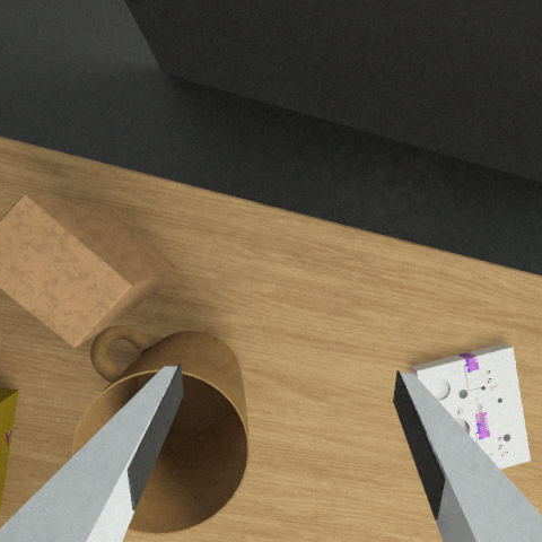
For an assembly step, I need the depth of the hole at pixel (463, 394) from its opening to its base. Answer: Approximately 0.2 in.
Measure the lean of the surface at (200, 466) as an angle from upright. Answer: Approximately 3°.
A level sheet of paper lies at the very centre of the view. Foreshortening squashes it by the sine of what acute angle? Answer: Approximately 84°.
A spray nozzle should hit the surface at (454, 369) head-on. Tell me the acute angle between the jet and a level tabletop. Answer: Approximately 90°.
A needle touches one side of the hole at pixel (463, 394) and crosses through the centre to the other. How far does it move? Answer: Approximately 0.3 in.
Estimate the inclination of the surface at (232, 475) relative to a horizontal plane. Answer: Approximately 88°.
